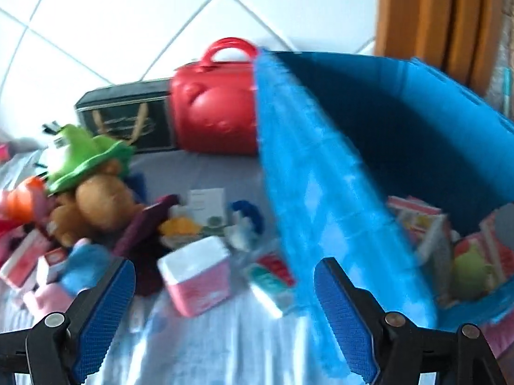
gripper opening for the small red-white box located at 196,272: 94 millimetres
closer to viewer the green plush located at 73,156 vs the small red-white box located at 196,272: The small red-white box
